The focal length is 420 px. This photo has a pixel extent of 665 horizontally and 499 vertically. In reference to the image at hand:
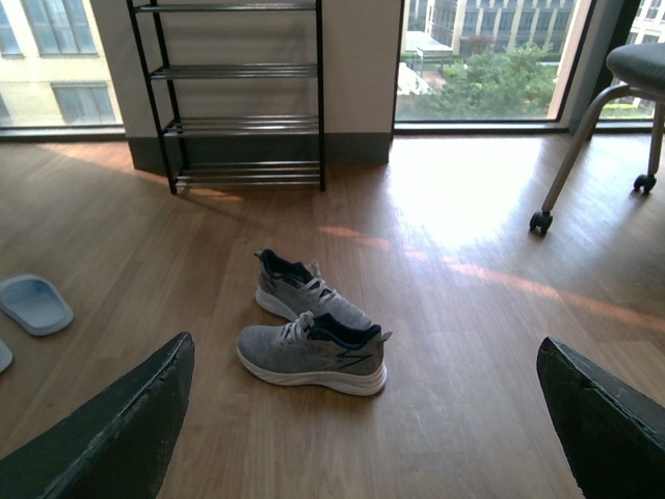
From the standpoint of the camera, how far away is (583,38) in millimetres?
1690

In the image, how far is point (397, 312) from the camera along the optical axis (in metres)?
0.843

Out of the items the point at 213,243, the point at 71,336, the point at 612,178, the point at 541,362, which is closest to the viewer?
the point at 541,362

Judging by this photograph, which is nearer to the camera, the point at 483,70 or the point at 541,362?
the point at 541,362

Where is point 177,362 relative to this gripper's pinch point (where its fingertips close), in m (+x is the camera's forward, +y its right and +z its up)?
(-0.013, -0.041, 0.000)

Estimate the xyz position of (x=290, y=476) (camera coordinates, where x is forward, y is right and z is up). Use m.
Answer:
(0.572, -0.059, -0.309)

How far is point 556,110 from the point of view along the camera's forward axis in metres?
1.859

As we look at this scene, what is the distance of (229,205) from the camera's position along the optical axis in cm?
125.1

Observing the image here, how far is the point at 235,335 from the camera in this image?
79.0 cm

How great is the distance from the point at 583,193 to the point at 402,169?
580 millimetres

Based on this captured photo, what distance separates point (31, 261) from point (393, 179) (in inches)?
41.60

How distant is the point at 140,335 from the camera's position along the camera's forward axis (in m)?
0.795

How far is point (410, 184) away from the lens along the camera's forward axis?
1362 millimetres

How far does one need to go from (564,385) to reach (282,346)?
2.021 ft

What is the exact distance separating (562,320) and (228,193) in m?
0.988

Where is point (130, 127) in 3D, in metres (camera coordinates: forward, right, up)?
(1.406, -0.693, 0.436)

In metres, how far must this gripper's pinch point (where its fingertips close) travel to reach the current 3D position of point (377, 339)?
0.579

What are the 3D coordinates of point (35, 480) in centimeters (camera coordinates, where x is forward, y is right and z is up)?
(5.7, -4.1, -3.1)

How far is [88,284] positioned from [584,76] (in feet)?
6.590

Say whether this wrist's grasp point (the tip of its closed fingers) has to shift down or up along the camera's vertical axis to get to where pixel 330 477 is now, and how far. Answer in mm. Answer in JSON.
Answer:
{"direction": "down", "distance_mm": 286}

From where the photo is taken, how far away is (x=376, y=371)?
66.7 centimetres

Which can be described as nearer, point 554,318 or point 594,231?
point 554,318

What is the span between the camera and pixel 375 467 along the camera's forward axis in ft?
1.897

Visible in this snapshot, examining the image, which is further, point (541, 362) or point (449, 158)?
point (449, 158)

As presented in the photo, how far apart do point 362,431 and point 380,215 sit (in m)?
0.686

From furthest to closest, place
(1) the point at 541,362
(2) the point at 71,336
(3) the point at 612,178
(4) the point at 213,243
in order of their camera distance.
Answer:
1. (3) the point at 612,178
2. (4) the point at 213,243
3. (2) the point at 71,336
4. (1) the point at 541,362

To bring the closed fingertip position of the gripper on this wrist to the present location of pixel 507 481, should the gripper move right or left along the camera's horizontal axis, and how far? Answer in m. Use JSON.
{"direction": "right", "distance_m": 0.230}
